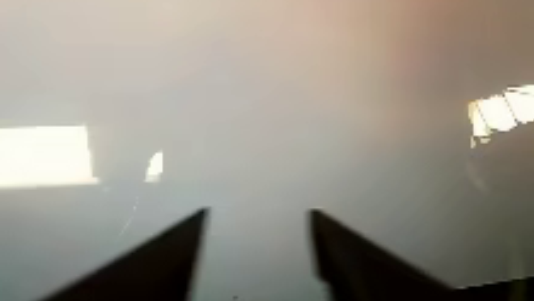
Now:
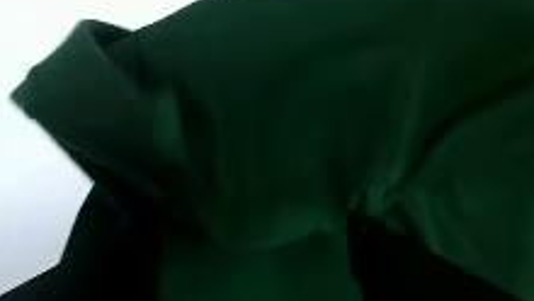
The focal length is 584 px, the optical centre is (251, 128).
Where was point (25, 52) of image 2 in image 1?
out of view
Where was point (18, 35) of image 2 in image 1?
out of view
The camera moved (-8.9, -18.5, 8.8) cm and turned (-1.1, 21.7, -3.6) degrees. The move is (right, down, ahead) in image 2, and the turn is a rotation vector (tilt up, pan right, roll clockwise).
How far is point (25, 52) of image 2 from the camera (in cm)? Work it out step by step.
Match in image 1: out of view, so can't triangulate
Depth by eye ≈ 20.6 cm
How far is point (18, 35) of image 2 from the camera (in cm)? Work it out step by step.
Match in image 1: out of view, so can't triangulate
Depth by eye ≈ 20.4 cm
